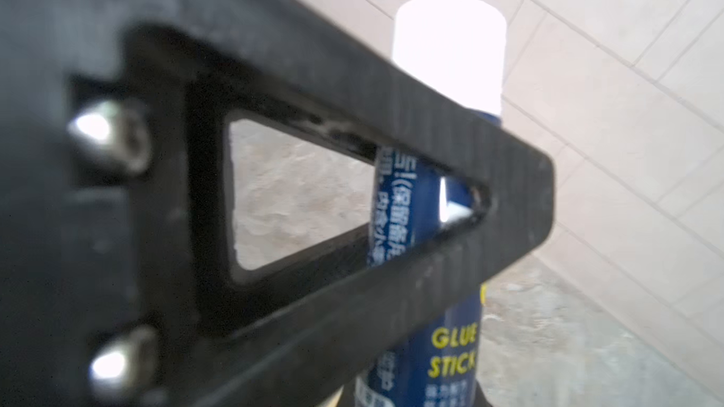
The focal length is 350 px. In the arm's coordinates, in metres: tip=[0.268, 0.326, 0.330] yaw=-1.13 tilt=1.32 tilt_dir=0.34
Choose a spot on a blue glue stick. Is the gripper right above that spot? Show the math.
Blue glue stick: pixel (447, 349)
Where the gripper would land: (410, 400)
Gap right in the picture ≈ -0.007 m, after correcting for the viewing angle (in raw pixels, the point is right of the landing spot)
Gap up in the picture ≈ -0.006 m, after correcting for the viewing angle (in raw pixels, the point is above the landing spot)
Picture right, in the arm's axes = (cos(yaw), sin(yaw)) = (cos(-1.13), sin(-1.13)) = (0.427, -0.904)
Picture up, in the arm's axes = (-sin(yaw), cos(yaw)) = (0.904, 0.427)
Move = gap right * picture right + gap up * picture up = -0.007 * (0.427, -0.904) + (-0.006) * (0.904, 0.427) = (-0.008, 0.004) m
Target = tip + move = (0.268, 0.326) + (-0.008, 0.004) = (0.260, 0.330) m
Distance to move = sqrt((-0.008)^2 + 0.004^2) = 0.009 m
Lined up (within 0.02 m)? 0.009 < 0.02, so yes
